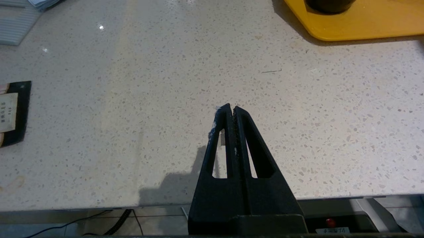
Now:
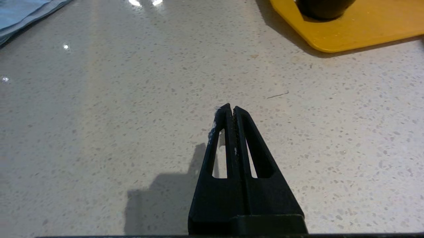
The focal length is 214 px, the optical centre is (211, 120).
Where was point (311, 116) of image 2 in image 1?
[297, 91]
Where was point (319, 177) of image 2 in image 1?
[292, 140]
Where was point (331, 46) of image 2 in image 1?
[328, 36]
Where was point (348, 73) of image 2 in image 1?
[339, 61]
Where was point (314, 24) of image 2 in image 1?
[317, 16]
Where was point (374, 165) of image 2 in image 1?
[343, 138]
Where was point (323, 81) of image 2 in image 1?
[314, 65]
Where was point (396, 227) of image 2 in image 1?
[348, 188]
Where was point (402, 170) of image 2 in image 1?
[367, 145]
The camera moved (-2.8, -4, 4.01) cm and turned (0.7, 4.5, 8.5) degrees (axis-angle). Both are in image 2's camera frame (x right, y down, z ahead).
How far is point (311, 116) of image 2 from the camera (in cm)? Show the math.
Match in image 1: (297, 91)
Lens distortion: small
With the camera's turn undone = (297, 91) rotated by (-0.7, -4.5, -8.5) degrees = (273, 84)
Shift in x = 273 - 311 = -38 px
Pixels from centre = 273 - 211 = 62 px
Depth = (focal length · move right - pixels from centre · move ahead) / shift = (214 · (-2.8) - 62 · 4.01) / (-38) = (-599.2 - 248.62) / (-38) = -847.82 / (-38) = 22.3 cm
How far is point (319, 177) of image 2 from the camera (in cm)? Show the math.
Match in image 1: (292, 140)
Lens distortion: small
With the camera's turn undone = (292, 140) rotated by (-0.7, -4.5, -8.5) degrees = (276, 131)
Shift in y = 131 - 177 = -46 px
Pixels from centre = 131 - 120 = 11 px
Depth = (focal length · move down - pixels from centre · move ahead) / shift = (214 · (-4) - 11 · 4.01) / (-46) = (-856 - 44.11) / (-46) = -900.11 / (-46) = 19.6 cm
